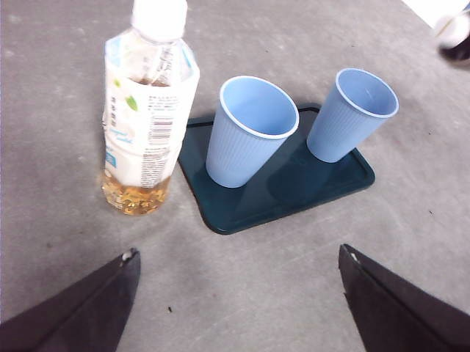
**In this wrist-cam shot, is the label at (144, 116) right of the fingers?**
No.

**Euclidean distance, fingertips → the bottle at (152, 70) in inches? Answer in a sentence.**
The separation between the fingertips and the bottle at (152, 70) measures 5.7 inches.

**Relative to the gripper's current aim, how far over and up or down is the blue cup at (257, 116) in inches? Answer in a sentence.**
To aim the arm at the blue cup at (257, 116), jog it 0.7 inches to the right and 0.1 inches up.

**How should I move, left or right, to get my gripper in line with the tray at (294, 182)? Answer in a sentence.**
Aligning the TCP with the tray requires a shift to the right.

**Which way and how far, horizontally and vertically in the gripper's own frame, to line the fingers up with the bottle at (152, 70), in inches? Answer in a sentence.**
In gripper coordinates, pointing the fingers straight at the bottle at (152, 70) calls for a shift of 2.2 inches to the left and 2.4 inches up.

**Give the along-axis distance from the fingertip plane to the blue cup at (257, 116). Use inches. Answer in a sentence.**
The forward distance from the fingertips along the gripper's axis to the blue cup at (257, 116) is 10.6 inches.

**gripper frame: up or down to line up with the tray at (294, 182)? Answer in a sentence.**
In the gripper's frame, pointing straight at the tray at (294, 182) requires the gripper to move down.

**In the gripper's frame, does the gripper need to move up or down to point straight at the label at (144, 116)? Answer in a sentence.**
To aim directly at the label at (144, 116), the end effector must shift, in its own frame, up.

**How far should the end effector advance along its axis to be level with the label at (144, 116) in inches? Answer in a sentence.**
Ignoring sideways offset, the label at (144, 116) is ahead of the fingertips along the tool axis by 4.7 inches.

